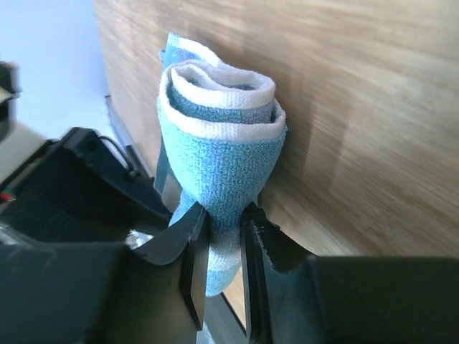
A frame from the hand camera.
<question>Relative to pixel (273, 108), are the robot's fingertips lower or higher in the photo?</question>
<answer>Lower</answer>
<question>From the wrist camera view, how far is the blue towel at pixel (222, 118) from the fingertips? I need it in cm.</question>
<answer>Approximately 5.5 centimetres</answer>
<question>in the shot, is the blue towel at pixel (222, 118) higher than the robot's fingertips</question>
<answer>Yes</answer>
